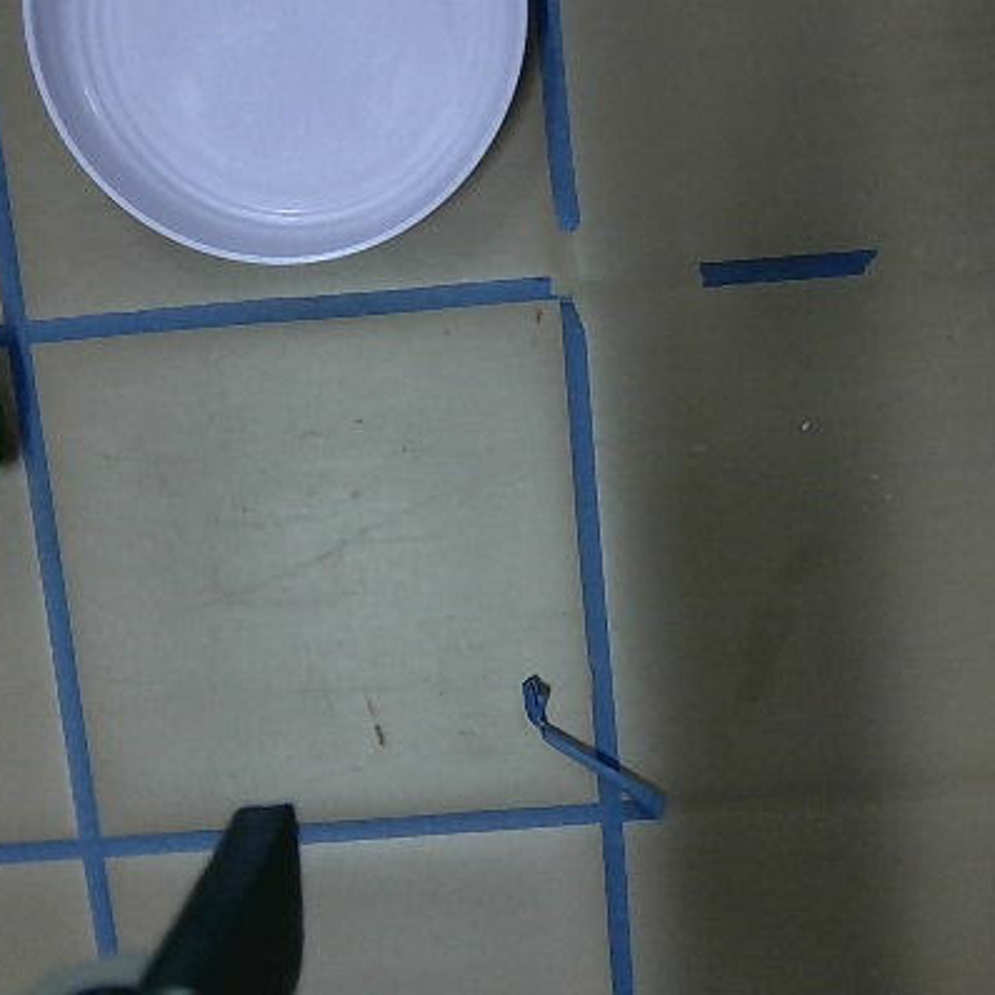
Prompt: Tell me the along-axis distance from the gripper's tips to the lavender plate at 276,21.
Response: Approximately 33.2 cm.

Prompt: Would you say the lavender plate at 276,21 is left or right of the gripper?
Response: Easy: left.

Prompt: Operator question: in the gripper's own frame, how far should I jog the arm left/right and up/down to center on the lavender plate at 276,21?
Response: Shift 13.4 cm left and 17.5 cm up.

